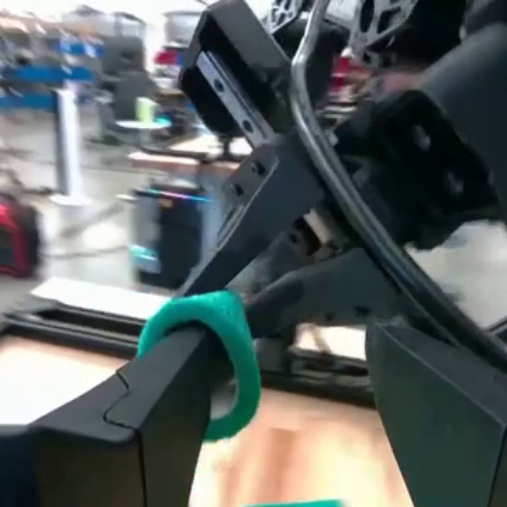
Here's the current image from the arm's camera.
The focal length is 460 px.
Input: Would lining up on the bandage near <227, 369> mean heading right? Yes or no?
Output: no
